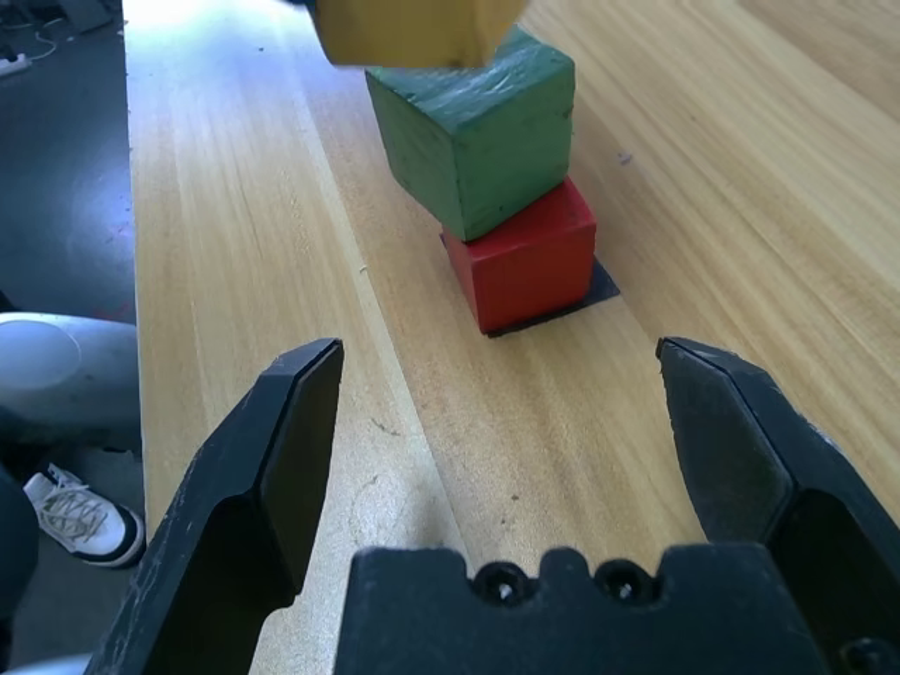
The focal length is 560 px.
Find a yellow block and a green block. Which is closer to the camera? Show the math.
Yellow block: pixel (408, 27), depth ≈ 11.1 cm
Green block: pixel (478, 134), depth ≈ 13.3 cm
Comparison: 11.1 < 13.3
Answer: yellow block
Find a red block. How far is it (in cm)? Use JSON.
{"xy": [523, 266], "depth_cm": 16.6}
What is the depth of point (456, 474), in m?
0.164
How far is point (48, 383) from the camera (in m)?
0.366
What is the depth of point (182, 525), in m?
0.074
